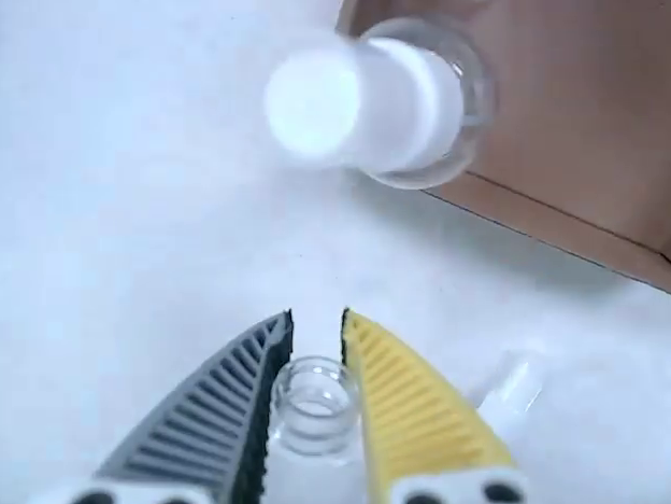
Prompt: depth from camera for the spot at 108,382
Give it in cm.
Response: The depth is 29.8 cm.

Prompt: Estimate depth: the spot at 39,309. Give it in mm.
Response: Maybe 293 mm.

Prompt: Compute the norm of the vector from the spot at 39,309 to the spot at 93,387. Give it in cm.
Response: Looks like 5.7 cm.

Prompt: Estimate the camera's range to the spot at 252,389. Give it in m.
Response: The depth is 0.102 m.

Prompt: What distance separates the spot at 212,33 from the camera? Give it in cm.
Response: I'd say 21.6 cm.

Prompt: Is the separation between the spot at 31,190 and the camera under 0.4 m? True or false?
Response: true

